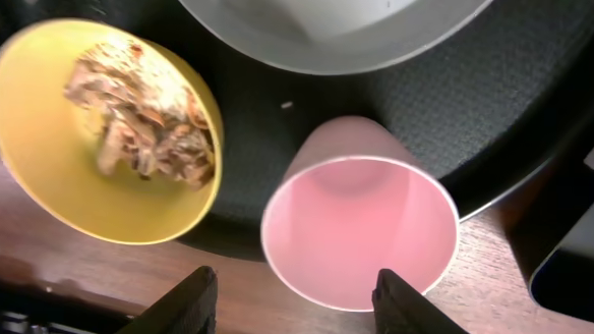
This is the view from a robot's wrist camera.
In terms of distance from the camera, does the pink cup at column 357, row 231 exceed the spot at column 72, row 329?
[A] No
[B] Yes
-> [A]
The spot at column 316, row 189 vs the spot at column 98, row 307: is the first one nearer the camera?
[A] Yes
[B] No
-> [A]
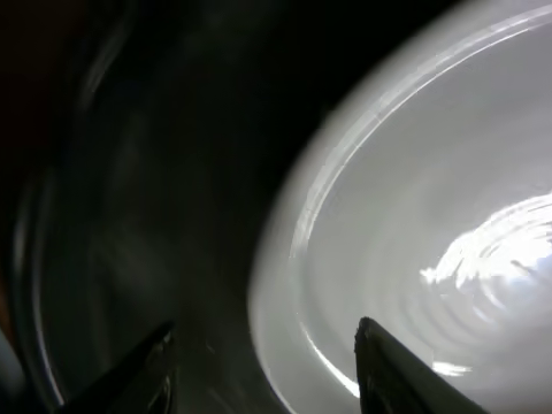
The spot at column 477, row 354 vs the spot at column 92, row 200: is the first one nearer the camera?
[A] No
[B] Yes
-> [A]
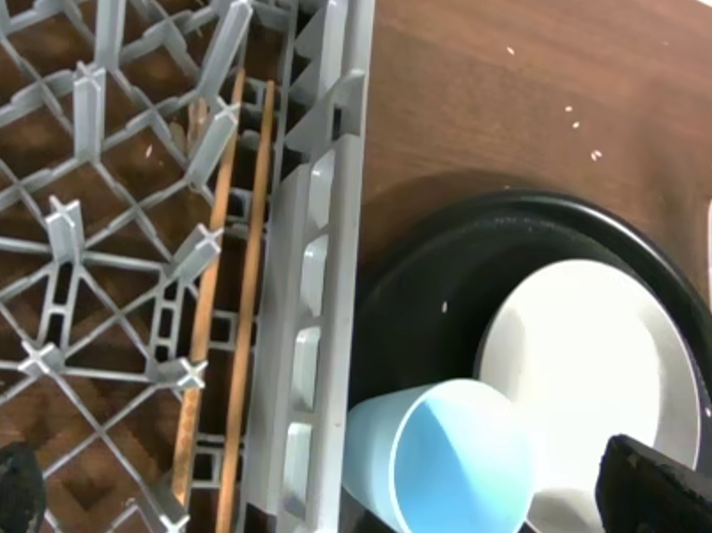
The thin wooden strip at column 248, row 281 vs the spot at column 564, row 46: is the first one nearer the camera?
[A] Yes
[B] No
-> [A]
